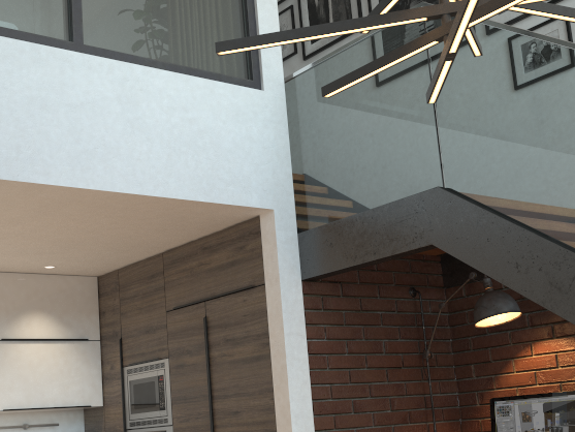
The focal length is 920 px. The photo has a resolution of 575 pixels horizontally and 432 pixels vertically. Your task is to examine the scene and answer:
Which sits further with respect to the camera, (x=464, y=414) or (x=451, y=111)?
(x=464, y=414)

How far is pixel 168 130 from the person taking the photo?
4783mm

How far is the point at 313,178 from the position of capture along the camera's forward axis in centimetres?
519

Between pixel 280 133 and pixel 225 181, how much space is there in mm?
529

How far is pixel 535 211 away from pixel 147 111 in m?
1.99

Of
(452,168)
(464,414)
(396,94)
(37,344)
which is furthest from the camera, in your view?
(37,344)

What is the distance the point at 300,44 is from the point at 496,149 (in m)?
3.27

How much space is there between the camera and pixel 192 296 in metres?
5.68

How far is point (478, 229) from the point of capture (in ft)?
13.8

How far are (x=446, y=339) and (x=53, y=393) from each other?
269 cm

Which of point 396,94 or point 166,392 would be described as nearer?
point 396,94

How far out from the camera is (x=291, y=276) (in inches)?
200

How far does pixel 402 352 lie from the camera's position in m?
5.52

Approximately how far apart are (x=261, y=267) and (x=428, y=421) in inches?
56.0

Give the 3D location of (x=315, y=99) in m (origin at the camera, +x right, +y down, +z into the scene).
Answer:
(0.16, -0.66, 5.24)

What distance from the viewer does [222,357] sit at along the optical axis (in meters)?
5.38

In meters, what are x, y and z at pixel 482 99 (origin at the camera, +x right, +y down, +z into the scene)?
(0.90, -0.53, 4.32)

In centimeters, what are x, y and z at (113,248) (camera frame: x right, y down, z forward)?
(-111, 21, 577)

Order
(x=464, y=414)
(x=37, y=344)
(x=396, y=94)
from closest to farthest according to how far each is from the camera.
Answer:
(x=396, y=94) → (x=464, y=414) → (x=37, y=344)

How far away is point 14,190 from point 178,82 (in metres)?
1.10

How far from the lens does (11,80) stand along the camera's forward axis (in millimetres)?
4271

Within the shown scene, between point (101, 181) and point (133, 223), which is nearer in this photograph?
point (101, 181)

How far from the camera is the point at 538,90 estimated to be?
4.08 metres
